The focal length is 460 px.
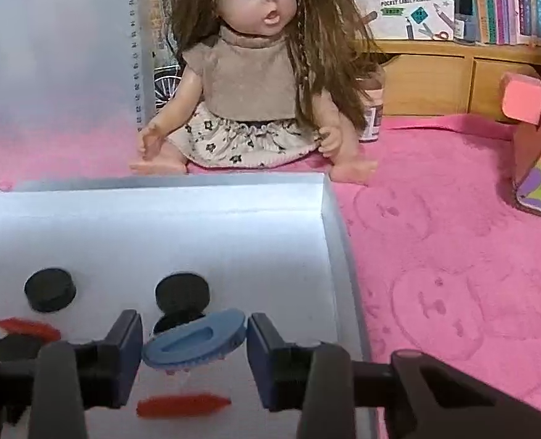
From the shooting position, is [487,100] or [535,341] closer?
[535,341]

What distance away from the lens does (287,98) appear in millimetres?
394

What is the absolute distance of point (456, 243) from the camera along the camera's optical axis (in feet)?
1.054

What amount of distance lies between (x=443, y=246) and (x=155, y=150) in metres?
0.253

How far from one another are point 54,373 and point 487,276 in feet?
0.945

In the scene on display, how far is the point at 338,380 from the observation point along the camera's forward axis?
82 millimetres

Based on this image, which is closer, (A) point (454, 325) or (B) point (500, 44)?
(A) point (454, 325)

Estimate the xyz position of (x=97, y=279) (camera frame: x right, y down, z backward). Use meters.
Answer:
(-0.113, 0.040, -0.286)

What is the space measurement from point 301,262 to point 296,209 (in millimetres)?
56

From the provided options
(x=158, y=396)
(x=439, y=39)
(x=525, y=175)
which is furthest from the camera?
(x=439, y=39)

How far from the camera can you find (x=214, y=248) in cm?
31.3

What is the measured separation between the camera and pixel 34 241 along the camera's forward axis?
317 millimetres

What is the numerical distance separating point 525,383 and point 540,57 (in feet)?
1.297

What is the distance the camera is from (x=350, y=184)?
1.267 feet

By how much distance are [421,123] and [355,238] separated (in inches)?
8.39

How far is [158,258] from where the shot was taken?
0.305 m

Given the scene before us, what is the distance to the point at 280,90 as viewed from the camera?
0.392 m

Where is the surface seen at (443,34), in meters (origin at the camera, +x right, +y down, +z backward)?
(0.195, -0.197, -0.448)

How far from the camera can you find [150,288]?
281mm

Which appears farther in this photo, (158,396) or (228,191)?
(228,191)

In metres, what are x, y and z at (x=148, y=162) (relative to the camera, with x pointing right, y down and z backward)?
(-0.105, -0.050, -0.388)

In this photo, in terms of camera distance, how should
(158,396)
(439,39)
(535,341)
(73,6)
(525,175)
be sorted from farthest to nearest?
(439,39) → (73,6) → (525,175) → (535,341) → (158,396)

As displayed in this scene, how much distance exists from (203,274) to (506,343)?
0.198 meters
